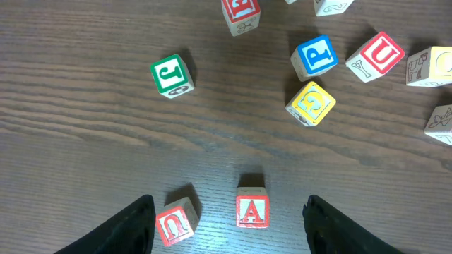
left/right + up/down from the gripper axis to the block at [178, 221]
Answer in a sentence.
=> The gripper should go 0.045 m to the left and 0.099 m down.
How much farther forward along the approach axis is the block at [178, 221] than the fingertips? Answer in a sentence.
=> The block at [178, 221] lies ahead of the gripper tips, along the gripper axis, by 0.081 m.
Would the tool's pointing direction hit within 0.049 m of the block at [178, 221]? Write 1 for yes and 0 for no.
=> 0
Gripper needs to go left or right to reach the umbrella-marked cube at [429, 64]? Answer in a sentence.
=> The lateral correction needed for the umbrella-marked cube at [429, 64] is to the right.
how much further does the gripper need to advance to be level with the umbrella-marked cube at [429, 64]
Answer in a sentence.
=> In the gripper's forward direction, the gap from the tips to the umbrella-marked cube at [429, 64] measures 0.137 m.
